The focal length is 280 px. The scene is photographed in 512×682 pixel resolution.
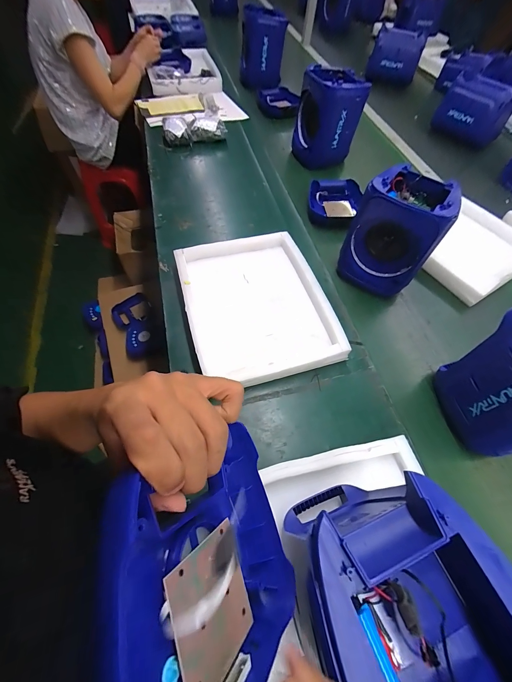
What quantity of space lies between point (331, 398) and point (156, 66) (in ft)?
4.673

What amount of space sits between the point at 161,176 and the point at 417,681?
43.23 inches

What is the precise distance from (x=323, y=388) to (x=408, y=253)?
346 millimetres

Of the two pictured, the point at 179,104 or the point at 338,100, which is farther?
the point at 179,104

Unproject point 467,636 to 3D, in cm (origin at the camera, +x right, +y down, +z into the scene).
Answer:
(18.1, 25.3, 23.8)

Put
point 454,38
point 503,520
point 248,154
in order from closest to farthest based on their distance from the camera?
point 503,520, point 248,154, point 454,38

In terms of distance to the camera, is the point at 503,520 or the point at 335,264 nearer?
the point at 503,520

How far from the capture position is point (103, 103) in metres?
1.239

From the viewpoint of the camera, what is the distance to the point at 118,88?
1.130m

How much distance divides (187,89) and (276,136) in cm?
43.1

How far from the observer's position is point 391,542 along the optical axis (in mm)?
241

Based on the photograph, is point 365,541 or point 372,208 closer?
point 365,541

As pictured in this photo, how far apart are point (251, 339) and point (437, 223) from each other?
1.344ft

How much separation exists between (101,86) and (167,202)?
0.798m

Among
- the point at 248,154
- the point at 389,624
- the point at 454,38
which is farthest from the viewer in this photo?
the point at 454,38

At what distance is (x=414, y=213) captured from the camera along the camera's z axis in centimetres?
53.0

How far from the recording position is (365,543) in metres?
0.246

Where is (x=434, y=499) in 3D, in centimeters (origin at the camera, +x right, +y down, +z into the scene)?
(15.7, 13.9, 24.6)

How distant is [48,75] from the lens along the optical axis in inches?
41.30

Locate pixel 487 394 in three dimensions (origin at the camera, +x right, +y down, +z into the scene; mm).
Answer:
(363, 84, 437)

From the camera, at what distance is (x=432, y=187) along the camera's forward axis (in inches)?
22.39

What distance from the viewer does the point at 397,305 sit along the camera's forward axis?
67.7 centimetres

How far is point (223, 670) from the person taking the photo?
7.35 inches
